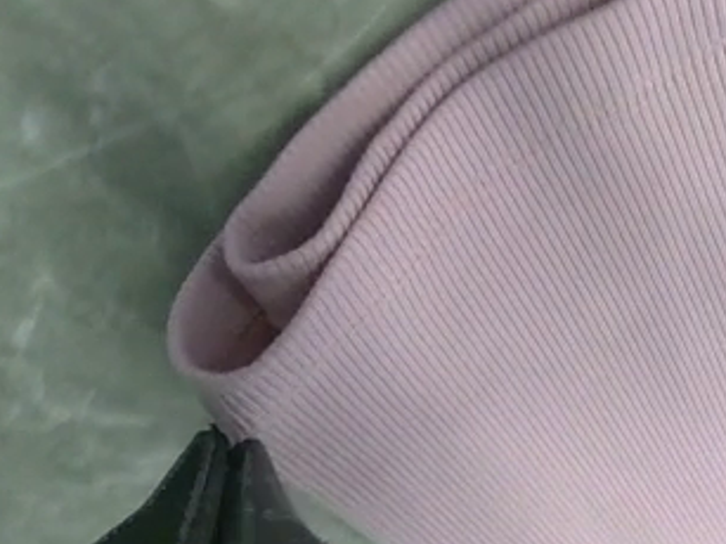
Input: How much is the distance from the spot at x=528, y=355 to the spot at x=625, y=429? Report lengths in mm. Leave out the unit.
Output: 34
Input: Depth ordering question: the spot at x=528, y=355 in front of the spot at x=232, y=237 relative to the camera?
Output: No
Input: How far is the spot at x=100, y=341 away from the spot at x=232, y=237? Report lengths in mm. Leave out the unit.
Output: 30
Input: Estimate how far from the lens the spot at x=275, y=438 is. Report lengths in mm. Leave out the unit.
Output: 166
